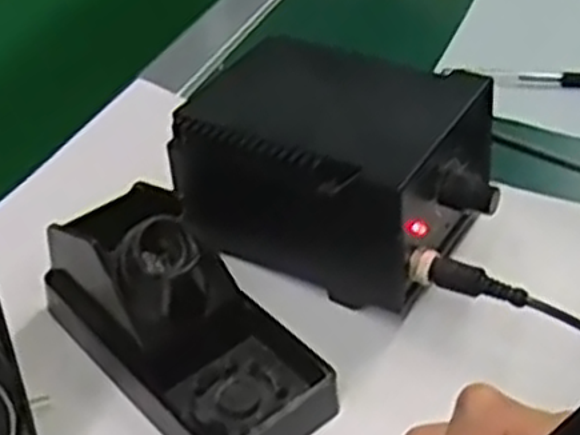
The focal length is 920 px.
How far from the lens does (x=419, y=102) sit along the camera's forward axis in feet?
1.539

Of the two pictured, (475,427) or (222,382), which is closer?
(475,427)

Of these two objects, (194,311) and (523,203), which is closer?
(194,311)

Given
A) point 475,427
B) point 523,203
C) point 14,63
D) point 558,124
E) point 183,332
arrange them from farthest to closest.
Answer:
point 14,63 > point 558,124 > point 523,203 > point 183,332 > point 475,427

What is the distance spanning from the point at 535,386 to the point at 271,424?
0.142 meters

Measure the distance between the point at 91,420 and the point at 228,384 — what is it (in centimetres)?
6.4

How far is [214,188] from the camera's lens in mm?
489

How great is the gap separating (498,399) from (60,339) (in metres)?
0.257

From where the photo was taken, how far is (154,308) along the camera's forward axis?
1.380 ft

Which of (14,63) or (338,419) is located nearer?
(338,419)

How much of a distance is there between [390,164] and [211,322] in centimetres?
11.2

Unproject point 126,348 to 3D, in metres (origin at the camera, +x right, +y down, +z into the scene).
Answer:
(-0.076, 0.061, 0.432)

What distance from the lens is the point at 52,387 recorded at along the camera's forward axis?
43.5 cm

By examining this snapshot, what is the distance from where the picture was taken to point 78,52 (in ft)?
3.767

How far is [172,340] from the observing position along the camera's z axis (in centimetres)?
42.4

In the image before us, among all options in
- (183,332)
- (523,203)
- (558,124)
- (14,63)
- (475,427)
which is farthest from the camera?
(14,63)

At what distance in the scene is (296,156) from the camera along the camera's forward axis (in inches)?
17.67

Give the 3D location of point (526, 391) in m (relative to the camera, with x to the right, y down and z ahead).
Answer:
(0.119, 0.088, 0.463)

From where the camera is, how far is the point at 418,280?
1.516 feet

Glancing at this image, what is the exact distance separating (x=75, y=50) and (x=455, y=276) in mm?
810

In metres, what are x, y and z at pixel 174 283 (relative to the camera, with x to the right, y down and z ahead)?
(-0.053, 0.030, 0.423)

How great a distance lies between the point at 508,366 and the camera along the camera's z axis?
1.512 feet

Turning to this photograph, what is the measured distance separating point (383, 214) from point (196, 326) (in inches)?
4.01
